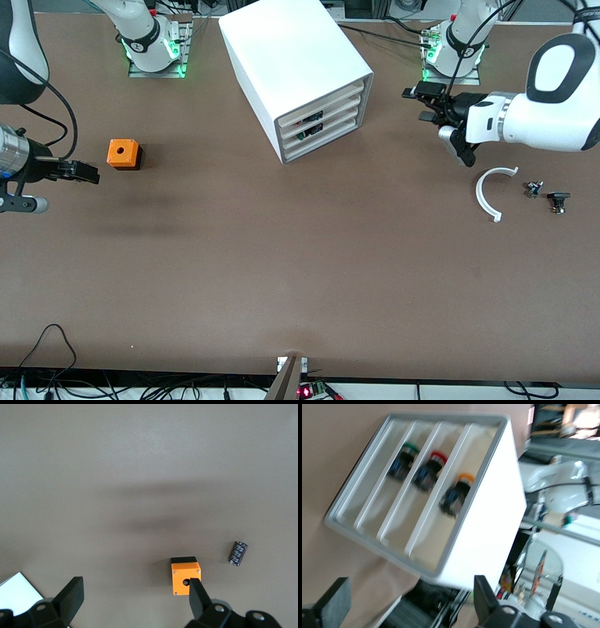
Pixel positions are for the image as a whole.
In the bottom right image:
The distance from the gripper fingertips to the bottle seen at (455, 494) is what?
About 23.4 centimetres from the bottle seen at (455, 494).
